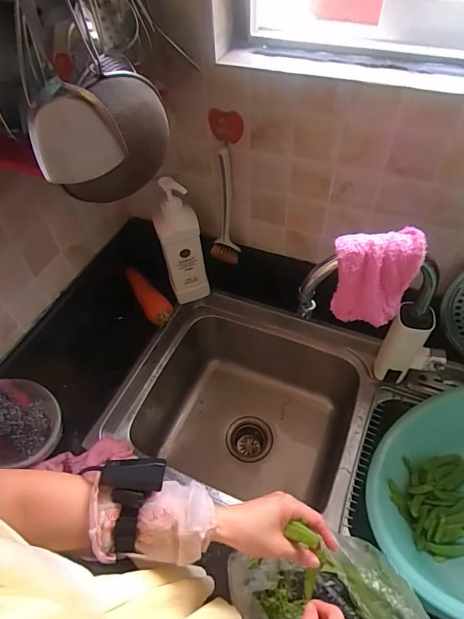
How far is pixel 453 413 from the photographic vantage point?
74.3 centimetres

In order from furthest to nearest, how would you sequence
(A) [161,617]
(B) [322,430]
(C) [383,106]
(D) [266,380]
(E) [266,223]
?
(D) [266,380] → (B) [322,430] → (E) [266,223] → (C) [383,106] → (A) [161,617]

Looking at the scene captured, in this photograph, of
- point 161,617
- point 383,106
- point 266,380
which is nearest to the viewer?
point 161,617

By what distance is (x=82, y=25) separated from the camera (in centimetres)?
43.5

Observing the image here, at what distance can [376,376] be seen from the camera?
0.791 meters

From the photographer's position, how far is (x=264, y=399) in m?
0.995

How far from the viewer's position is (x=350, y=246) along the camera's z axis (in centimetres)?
51.3

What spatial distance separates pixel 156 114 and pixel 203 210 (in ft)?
1.055

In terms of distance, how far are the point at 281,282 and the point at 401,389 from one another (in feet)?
1.085

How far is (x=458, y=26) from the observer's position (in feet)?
1.826

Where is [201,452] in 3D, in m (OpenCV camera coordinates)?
(-0.074, 0.342, 0.961)

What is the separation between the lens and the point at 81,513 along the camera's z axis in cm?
43.7

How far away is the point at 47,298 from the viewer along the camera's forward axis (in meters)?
0.760

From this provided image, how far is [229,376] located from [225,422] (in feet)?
0.373

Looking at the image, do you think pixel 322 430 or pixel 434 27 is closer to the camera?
pixel 434 27

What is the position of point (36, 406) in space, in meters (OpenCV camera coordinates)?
(-0.320, 0.159, 0.655)

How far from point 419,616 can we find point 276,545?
19.1cm

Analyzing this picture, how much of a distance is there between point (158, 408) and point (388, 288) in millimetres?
714

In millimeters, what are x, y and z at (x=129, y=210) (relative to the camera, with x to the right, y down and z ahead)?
(-228, -218, 888)

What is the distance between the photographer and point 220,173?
0.745 meters

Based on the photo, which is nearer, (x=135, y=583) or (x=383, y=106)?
(x=135, y=583)

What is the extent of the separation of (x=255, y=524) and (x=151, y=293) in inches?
19.76

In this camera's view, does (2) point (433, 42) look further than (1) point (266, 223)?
No
